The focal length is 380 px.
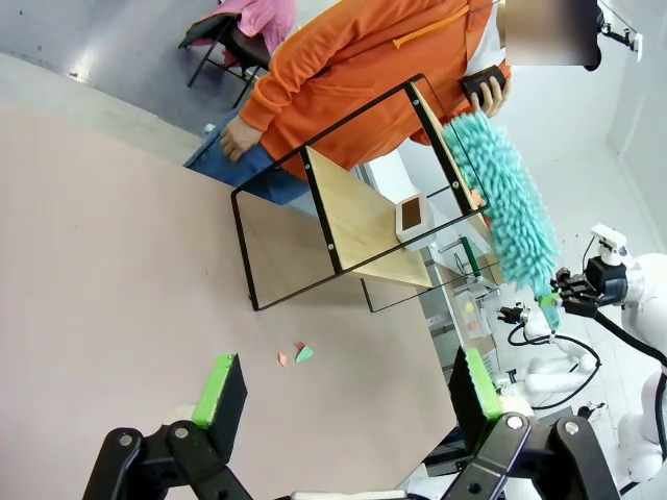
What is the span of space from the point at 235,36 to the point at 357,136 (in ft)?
5.240

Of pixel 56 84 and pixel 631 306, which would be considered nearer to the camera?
pixel 631 306

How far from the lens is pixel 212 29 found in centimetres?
178.3

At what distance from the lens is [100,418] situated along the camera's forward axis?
0.957ft

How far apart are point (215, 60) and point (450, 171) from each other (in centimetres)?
249.0

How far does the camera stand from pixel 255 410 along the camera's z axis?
0.470 m

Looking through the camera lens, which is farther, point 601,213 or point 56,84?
point 601,213

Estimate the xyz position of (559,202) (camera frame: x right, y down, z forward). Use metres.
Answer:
(2.332, -0.707, 3.519)

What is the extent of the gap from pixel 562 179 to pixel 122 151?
13.674ft

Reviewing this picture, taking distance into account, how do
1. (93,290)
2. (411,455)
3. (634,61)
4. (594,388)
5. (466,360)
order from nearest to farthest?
1. (466,360)
2. (93,290)
3. (411,455)
4. (634,61)
5. (594,388)

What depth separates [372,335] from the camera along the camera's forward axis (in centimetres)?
85.5

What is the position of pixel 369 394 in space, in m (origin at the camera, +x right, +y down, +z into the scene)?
(0.058, 0.254, 0.730)

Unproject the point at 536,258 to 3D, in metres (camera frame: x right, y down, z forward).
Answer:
(0.279, -0.014, 0.488)

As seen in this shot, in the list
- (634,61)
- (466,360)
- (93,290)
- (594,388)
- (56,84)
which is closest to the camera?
(466,360)

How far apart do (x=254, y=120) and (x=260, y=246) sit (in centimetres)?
23.2

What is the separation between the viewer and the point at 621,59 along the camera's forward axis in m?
2.109

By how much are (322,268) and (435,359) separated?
575mm

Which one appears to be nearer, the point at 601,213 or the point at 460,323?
the point at 460,323

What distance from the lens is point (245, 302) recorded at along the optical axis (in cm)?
54.8

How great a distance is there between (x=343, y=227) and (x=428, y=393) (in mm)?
665

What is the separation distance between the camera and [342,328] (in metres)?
0.750

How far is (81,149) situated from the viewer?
1.268 ft

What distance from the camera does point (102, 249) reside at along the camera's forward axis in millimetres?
373
